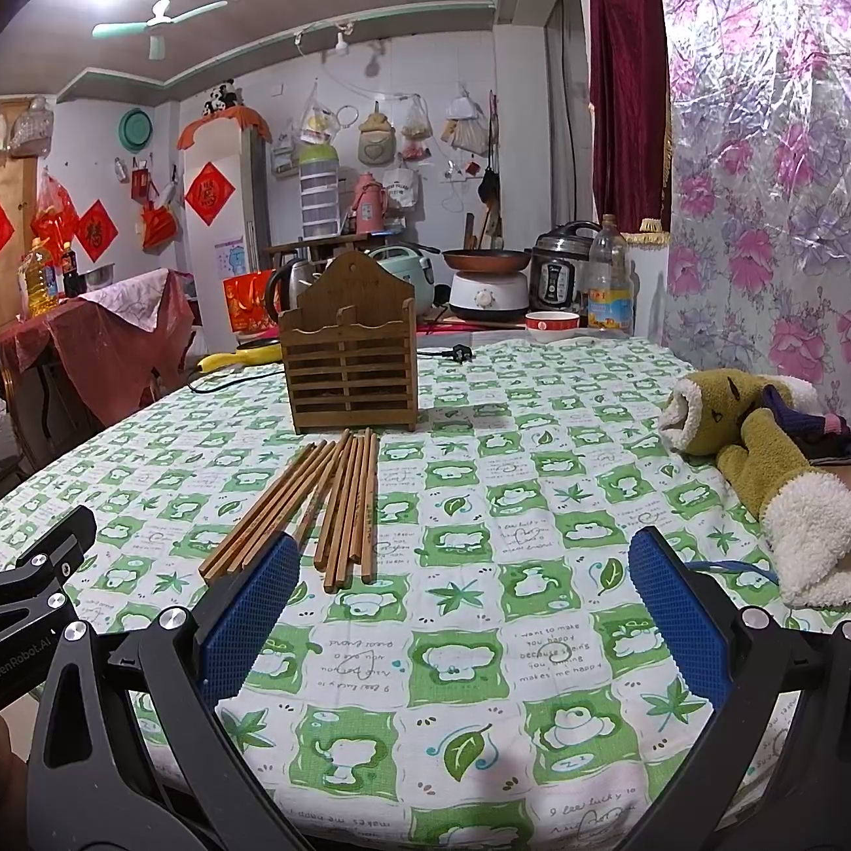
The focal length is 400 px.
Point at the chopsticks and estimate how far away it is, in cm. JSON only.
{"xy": [332, 501], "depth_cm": 29.4}
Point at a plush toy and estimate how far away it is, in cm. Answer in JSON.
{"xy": [773, 458], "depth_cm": 23.5}
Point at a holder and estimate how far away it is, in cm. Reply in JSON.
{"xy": [351, 364], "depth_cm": 41.3}
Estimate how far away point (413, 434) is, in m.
0.42
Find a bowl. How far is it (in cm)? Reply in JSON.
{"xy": [551, 323], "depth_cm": 82.0}
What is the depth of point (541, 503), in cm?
29.1
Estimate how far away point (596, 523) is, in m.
0.26
